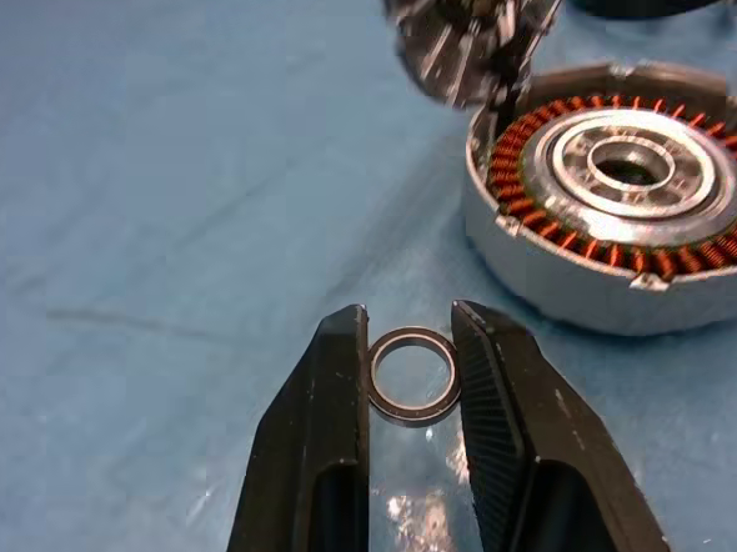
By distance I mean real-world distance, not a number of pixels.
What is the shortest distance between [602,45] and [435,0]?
5.08 inches

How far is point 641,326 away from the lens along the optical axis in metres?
0.12

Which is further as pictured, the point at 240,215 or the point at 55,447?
the point at 240,215

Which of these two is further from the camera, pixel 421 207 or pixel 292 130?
pixel 292 130

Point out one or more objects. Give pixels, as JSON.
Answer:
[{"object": "small dark ring", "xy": [412, 374]}]

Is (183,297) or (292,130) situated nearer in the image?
(183,297)

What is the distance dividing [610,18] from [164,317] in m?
0.23

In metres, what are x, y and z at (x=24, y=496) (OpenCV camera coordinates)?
(-0.086, 0.055, 0.119)

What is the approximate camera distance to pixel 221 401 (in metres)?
0.13

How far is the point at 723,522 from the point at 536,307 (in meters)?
0.06

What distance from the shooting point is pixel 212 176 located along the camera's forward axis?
0.18 metres

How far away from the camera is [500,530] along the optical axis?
0.07 meters

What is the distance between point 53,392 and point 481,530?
0.12m

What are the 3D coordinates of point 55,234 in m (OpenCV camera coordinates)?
(-0.110, -0.015, 0.169)

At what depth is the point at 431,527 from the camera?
0.11 meters

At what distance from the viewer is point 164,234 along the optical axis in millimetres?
165

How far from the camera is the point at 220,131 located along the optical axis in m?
0.20

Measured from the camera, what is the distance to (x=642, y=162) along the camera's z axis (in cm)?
14.0
